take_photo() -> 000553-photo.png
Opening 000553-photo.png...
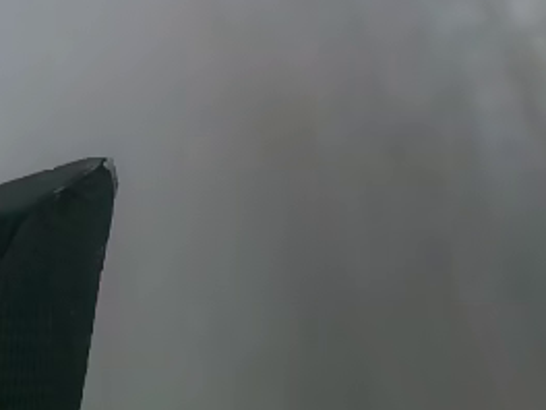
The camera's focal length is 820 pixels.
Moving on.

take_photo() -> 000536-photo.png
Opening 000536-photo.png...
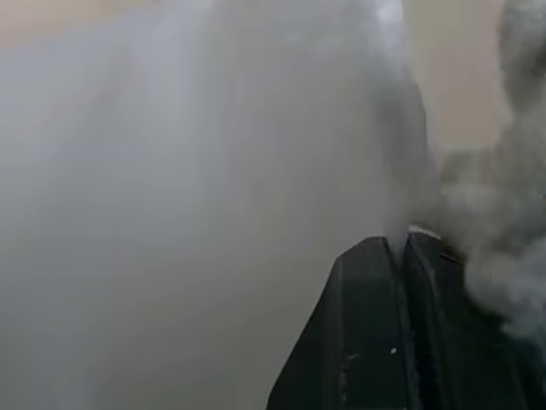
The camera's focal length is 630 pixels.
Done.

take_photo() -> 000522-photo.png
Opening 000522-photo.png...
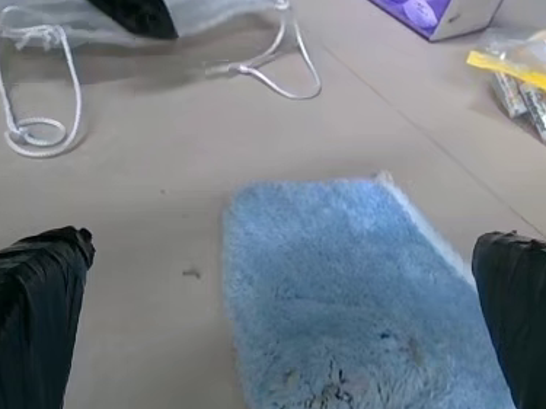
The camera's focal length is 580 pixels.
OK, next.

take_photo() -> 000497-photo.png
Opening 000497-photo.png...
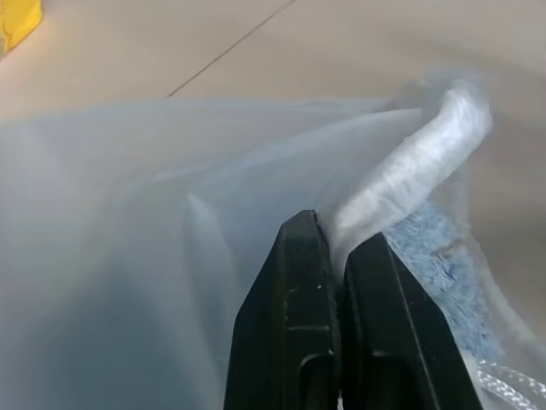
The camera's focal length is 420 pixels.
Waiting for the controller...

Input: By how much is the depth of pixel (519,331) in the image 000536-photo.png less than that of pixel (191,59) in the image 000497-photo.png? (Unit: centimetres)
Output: 21.6 centimetres
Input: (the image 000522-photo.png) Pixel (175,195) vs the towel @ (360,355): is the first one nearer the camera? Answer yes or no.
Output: No
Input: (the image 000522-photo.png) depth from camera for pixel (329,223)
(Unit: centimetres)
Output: Approx. 27.6 centimetres
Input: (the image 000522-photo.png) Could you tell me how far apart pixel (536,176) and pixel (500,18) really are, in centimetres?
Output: Approx. 24.8 centimetres
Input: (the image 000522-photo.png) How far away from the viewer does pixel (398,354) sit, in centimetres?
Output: Approx. 19.8 centimetres
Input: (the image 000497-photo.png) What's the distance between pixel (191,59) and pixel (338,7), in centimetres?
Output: Approx. 13.5 centimetres
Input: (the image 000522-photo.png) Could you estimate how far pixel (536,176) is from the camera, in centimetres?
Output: Approx. 39.3 centimetres
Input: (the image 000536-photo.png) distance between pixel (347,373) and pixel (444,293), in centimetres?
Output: Approx. 1.5 centimetres
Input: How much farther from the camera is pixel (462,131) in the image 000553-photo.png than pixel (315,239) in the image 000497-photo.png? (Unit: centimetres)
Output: 4.6 centimetres
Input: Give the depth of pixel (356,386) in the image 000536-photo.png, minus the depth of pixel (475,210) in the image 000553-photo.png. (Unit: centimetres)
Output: -5.3 centimetres
